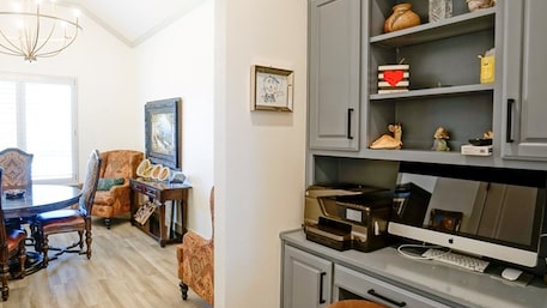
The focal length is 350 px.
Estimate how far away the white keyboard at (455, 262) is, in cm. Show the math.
Endpoints: (424, 251), (486, 267)
Real span ≈ 34.4 cm
Span in pixels = √((486 - 424)² + (267 - 251)²) = 64 px
Depth = focal length · real span / span in pixels = 350 · 34.4 / 64 = 188.1 cm
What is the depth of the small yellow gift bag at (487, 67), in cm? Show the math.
Endpoints: (489, 48), (489, 83)
Real span ≈ 16.6 cm
Span in pixels = 83 - 48 = 35 px
Depth = focal length · real span / span in pixels = 350 · 16.6 / 35 = 166.0 cm
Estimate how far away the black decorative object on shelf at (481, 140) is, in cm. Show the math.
Endpoints: (468, 140), (492, 139)
Real span ≈ 12.3 cm
Span in pixels = √((492 - 468)² + (140 - 139)²) = 24 px
Depth = focal length · real span / span in pixels = 350 · 12.3 / 24 = 179.4 cm
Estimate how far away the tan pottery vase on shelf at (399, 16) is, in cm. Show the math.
Endpoints: (383, 27), (420, 18)
Real span ≈ 22.1 cm
Span in pixels = √((420 - 383)² + (27 - 18)²) = 38 px
Depth = focal length · real span / span in pixels = 350 · 22.1 / 38 = 203.6 cm
